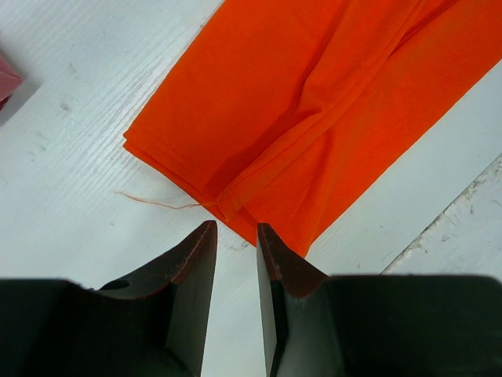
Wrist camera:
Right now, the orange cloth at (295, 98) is 6.1 in from the gripper tips.
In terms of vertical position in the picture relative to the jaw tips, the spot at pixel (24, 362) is further down.
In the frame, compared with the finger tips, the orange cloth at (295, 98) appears higher.
